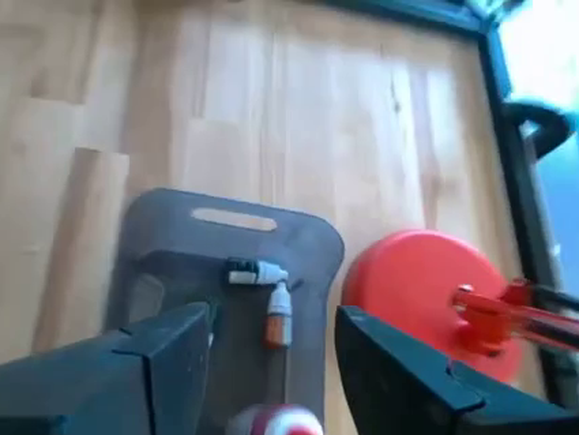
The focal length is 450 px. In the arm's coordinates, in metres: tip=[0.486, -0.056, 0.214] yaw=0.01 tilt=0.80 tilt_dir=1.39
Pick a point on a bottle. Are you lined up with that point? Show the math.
Bottle: pixel (277, 332)
Spot straight below the gripper: (187, 403)
Gap right in the image ≈ 0.061 m
Gap up in the image ≈ 0.049 m
Image right, in the arm's axes = (cos(yaw), sin(yaw)) = (cos(0.01), sin(0.01)) = (1.000, 0.010)
Image up, in the arm's axes = (-sin(yaw), cos(yaw)) = (-0.010, 1.000)
Move = gap right × image right + gap up × image up = 0.061 × (1.000, 0.010) + 0.049 × (-0.010, 1.000) = (0.061, 0.050) m
Target = tip + move = (0.486, -0.056) + (0.061, 0.050) = (0.547, -0.006) m
Length of the move = √(0.061² + 0.050²) = 0.079 m
Lined up (within 0.02 m)? 0.079 ≥ 0.02, so no
